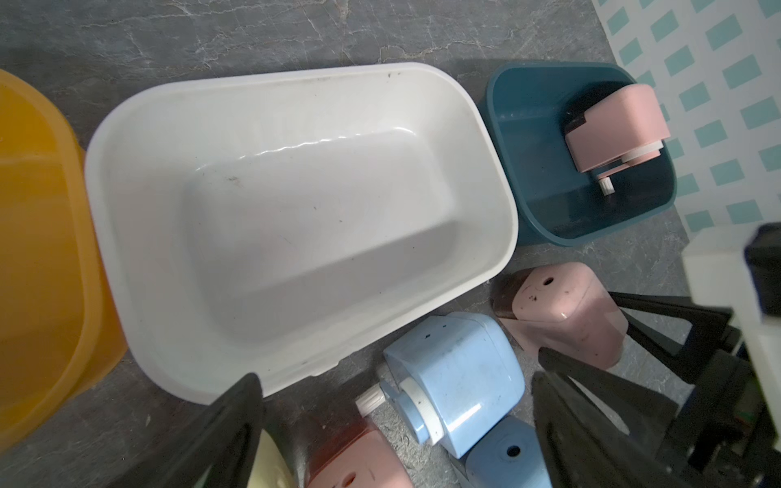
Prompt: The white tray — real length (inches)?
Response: Probably 9.6 inches.

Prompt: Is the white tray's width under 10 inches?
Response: Yes

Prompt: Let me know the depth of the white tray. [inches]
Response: It's roughly 8.7 inches from the lens.

